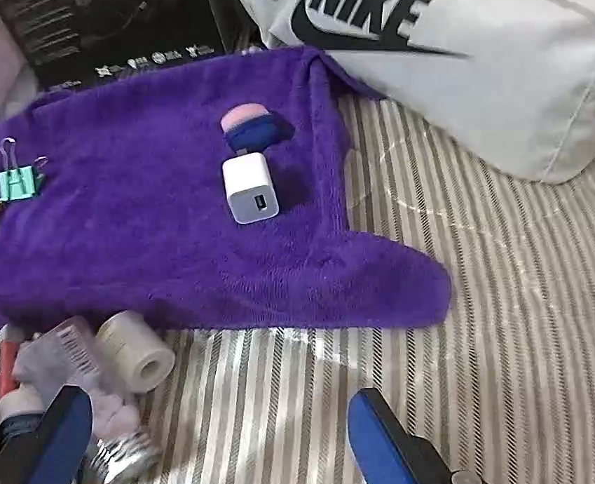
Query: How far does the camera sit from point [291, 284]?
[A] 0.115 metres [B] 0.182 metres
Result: B
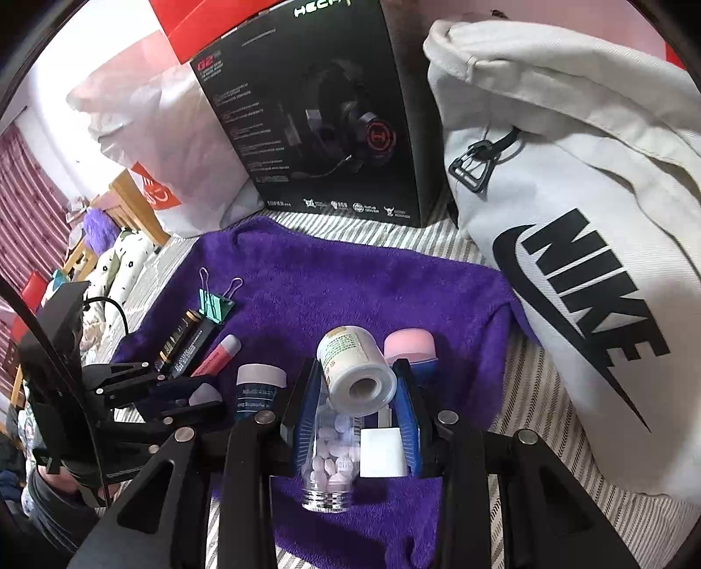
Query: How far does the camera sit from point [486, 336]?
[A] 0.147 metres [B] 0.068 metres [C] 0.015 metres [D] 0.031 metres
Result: A
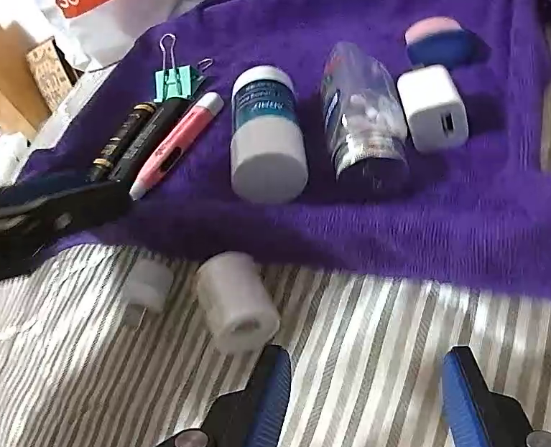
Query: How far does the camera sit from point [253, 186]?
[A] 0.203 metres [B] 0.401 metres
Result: A
